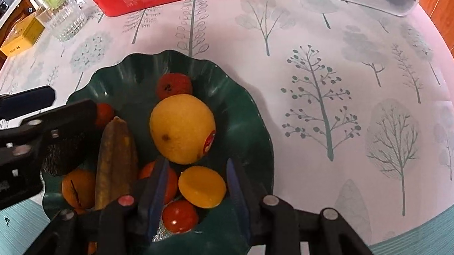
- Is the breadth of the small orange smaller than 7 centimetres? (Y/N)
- Y
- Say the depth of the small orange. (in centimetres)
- 14.0 centimetres
